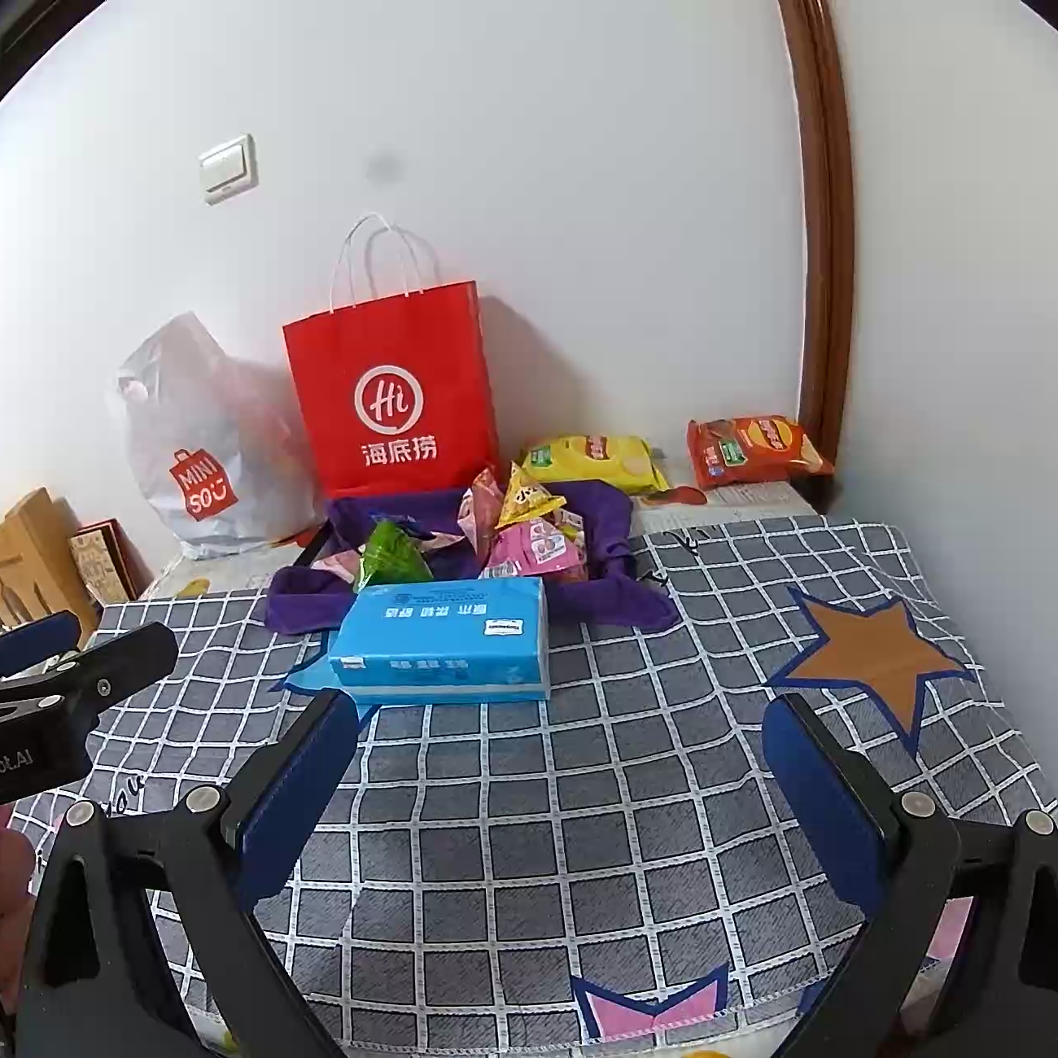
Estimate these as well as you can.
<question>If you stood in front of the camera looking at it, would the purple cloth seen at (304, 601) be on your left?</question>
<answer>no</answer>
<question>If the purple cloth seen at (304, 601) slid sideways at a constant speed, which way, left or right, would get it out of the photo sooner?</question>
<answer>left</answer>
